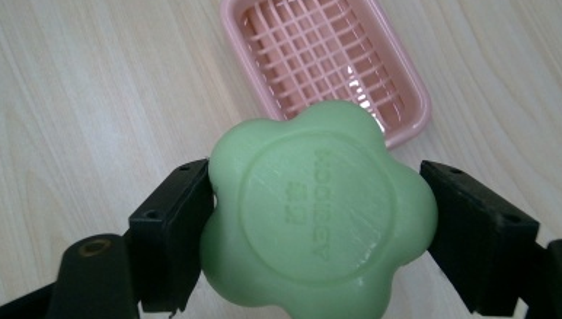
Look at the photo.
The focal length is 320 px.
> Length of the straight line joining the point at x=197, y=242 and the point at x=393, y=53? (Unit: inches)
5.9
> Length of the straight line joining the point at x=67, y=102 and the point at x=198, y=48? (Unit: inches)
3.6
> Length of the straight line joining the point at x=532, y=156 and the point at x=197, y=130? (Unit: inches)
8.4
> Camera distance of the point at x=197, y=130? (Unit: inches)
7.9
